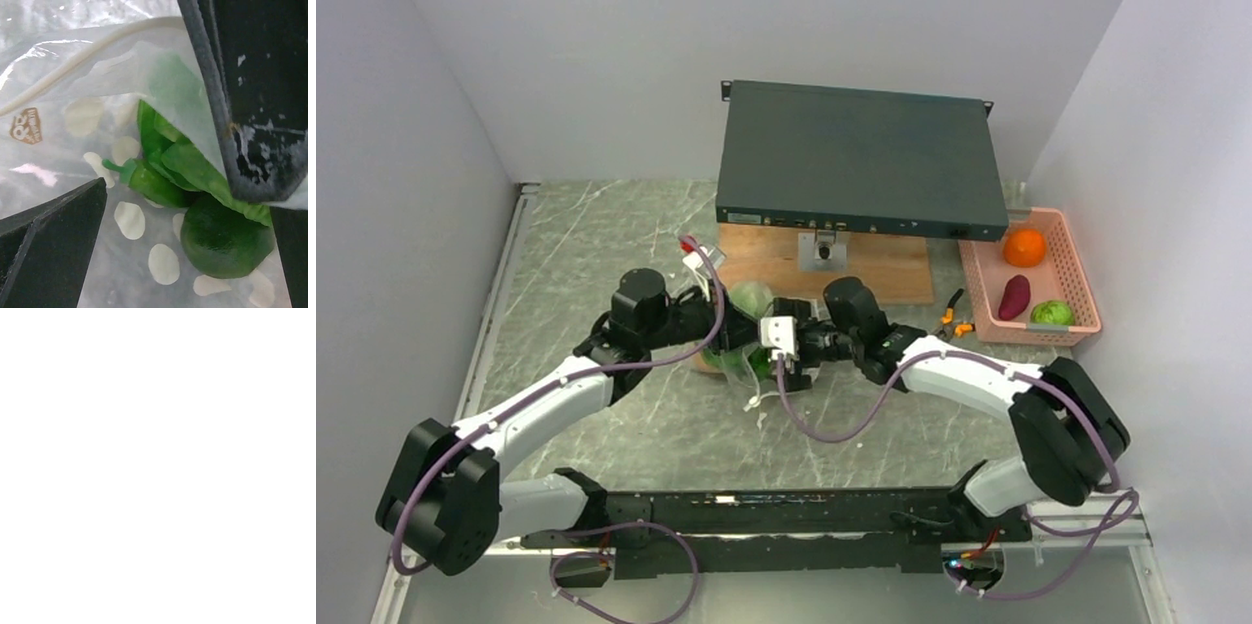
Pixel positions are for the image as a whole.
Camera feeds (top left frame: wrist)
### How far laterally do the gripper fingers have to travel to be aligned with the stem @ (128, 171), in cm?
Roughly 4.4 cm to the left.

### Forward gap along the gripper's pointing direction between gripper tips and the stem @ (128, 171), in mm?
37 mm in the pointing direction.

